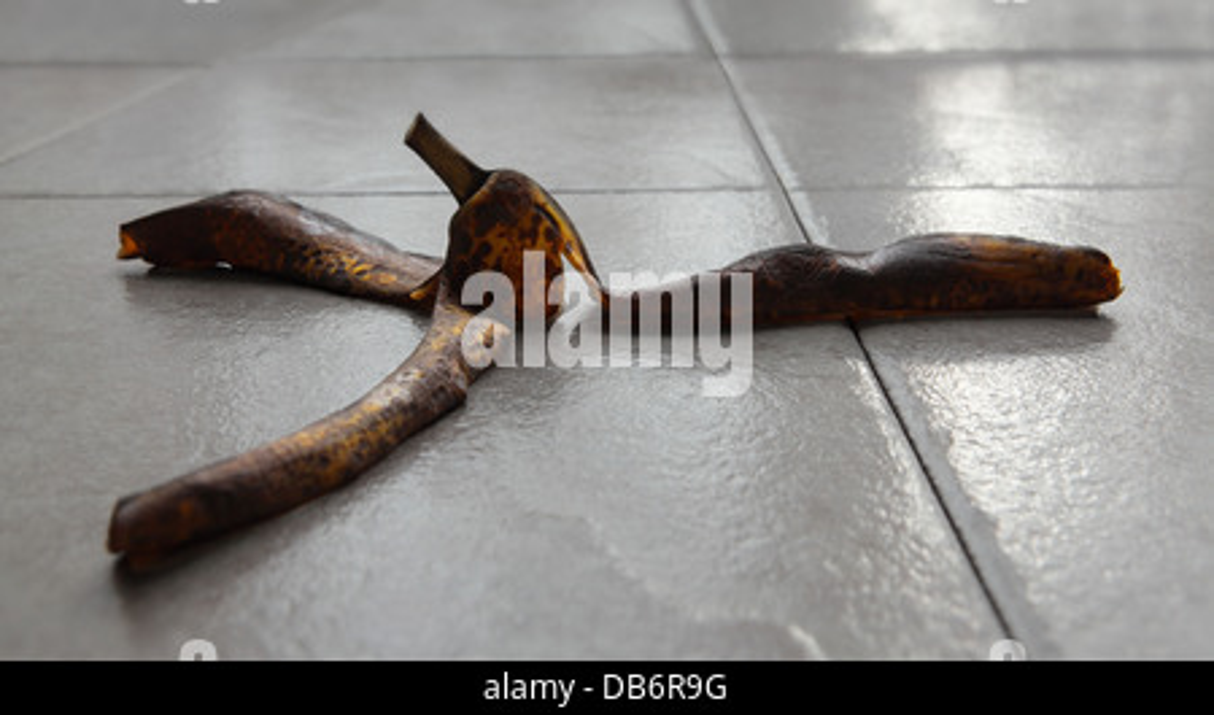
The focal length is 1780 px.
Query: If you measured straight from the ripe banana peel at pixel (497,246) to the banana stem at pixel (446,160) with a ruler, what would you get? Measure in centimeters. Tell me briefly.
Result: Close to 2.9 centimeters.
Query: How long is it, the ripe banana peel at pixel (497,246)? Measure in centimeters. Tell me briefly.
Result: About 30.2 centimeters.
